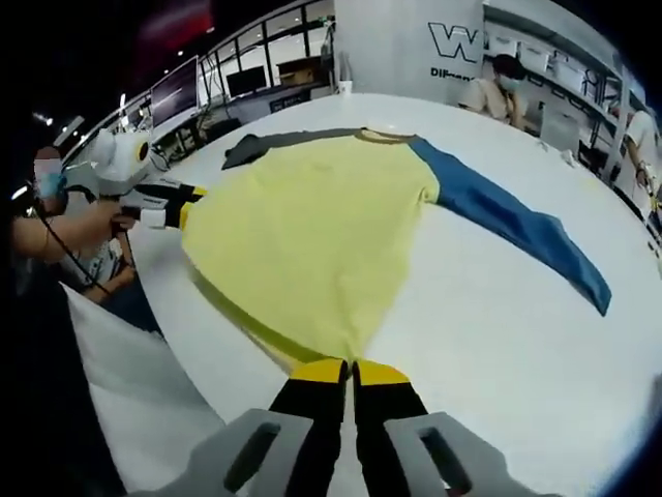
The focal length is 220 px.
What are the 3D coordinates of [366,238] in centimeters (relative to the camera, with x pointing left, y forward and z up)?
(-2.4, 20.6, 1.9)

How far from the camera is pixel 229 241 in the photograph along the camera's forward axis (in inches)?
7.78

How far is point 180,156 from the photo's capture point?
9.415 ft

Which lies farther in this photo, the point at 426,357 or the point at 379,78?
the point at 379,78

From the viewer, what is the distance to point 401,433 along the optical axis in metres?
0.047

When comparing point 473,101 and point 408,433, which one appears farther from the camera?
point 473,101

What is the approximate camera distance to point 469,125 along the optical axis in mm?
508

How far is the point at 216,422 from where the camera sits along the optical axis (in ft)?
0.351

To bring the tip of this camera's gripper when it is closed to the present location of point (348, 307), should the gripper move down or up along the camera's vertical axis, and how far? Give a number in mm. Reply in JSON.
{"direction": "up", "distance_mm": 22}

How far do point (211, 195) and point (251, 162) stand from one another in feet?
0.633

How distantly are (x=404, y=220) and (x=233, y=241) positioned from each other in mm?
176

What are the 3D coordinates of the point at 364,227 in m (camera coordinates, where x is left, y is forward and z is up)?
(-0.023, 0.218, 0.032)

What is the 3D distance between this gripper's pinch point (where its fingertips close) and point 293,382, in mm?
58

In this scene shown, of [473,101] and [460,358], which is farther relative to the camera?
[473,101]

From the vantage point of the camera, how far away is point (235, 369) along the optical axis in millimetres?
138

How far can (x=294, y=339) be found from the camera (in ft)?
0.444

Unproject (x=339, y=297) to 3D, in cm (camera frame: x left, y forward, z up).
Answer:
(0.1, 15.5, -2.8)

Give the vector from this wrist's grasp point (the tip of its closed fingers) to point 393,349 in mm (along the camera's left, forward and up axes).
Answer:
(-25, 15, -9)

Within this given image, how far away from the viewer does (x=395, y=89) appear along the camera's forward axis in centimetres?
192.9

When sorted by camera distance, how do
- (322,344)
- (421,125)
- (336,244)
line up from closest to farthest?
(322,344) → (336,244) → (421,125)

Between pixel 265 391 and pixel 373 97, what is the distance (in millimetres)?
1104

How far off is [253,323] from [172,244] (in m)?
0.203

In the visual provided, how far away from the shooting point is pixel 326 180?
28.4 cm

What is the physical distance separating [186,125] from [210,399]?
0.885 m

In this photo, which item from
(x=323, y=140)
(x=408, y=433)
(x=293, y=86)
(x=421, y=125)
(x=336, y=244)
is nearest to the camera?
(x=408, y=433)

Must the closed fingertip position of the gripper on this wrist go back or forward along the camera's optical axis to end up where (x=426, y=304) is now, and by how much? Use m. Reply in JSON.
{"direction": "forward", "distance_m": 0.035}

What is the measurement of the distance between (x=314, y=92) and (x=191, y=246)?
2.590 meters
